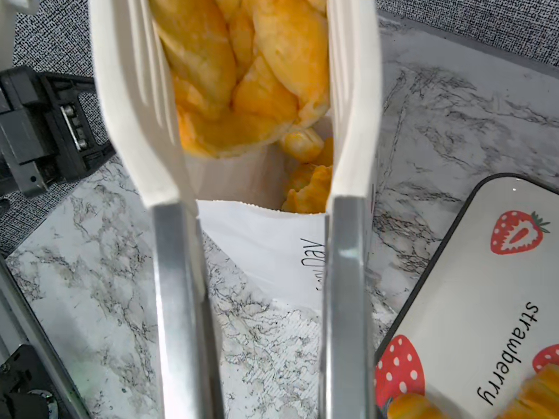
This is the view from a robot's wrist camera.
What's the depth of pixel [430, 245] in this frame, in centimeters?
43.3 centimeters
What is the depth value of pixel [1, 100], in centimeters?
19.9 centimeters
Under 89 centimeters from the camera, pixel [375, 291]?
Yes
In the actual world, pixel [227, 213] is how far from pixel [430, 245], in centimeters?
30.9 centimeters
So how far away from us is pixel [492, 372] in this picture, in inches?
14.3 inches
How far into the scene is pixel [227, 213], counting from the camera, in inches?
8.3 inches
